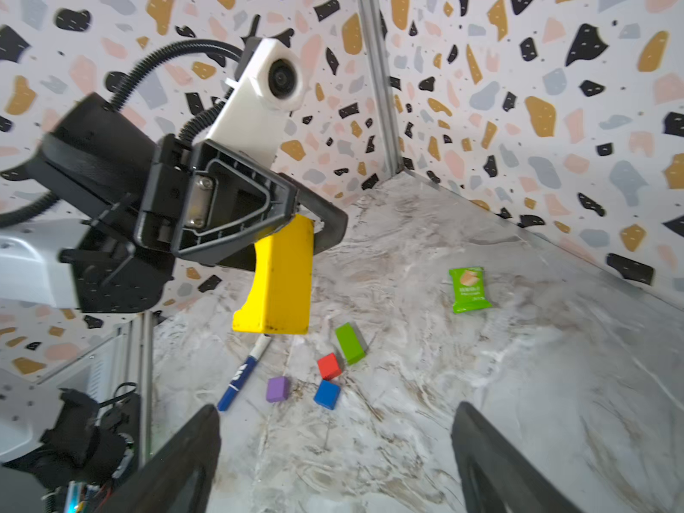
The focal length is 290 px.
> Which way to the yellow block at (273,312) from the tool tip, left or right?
Hmm, left.
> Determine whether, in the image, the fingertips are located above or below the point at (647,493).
In the image, the fingertips are above the point at (647,493).
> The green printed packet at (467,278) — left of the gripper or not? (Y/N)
N
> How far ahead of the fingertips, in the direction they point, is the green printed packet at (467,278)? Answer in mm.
I'd say 340 mm.
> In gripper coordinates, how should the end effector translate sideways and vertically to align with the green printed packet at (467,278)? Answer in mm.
Go 218 mm right and 159 mm down.
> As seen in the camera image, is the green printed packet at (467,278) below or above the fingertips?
In the camera image, the green printed packet at (467,278) is above the fingertips.
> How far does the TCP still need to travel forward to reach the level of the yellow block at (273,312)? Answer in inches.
The yellow block at (273,312) is 1.9 in ahead.
